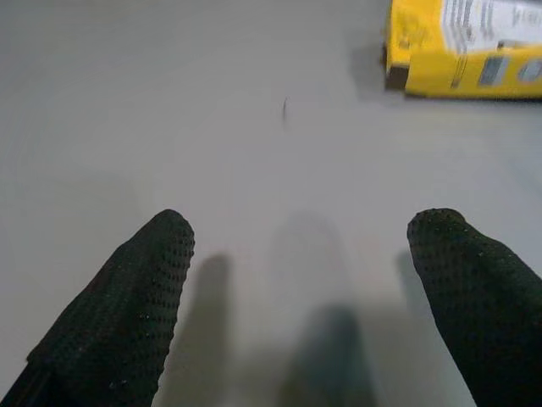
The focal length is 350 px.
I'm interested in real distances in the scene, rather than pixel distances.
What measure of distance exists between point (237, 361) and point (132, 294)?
0.189 feet

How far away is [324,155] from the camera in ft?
0.59

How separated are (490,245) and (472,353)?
0.02 m

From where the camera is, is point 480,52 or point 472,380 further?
point 480,52

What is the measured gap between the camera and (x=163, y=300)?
2.92 inches

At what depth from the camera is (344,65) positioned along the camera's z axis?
0.26 meters

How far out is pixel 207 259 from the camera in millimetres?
135

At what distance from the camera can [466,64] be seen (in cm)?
19.9

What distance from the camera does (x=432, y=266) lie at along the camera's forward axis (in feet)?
0.28

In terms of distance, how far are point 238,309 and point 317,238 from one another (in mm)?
43

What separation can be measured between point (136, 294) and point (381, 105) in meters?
0.20

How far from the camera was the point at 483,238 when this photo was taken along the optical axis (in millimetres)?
75

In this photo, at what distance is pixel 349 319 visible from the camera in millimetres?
115

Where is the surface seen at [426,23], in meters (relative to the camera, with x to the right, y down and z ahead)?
(0.110, -0.129, 0.244)

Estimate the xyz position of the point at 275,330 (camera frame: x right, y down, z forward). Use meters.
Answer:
(0.001, 0.043, 0.114)

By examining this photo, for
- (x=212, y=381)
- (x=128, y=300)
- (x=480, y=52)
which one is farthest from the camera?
(x=480, y=52)

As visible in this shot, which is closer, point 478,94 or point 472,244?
point 472,244

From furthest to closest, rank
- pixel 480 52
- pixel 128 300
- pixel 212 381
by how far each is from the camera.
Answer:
1. pixel 480 52
2. pixel 212 381
3. pixel 128 300

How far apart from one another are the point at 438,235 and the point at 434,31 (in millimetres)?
215

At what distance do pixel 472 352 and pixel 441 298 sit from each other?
1.4cm

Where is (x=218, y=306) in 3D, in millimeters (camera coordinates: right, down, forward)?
(-20, 37, 121)

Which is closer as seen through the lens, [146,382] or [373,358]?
[146,382]

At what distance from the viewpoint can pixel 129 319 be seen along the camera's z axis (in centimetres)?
6.1
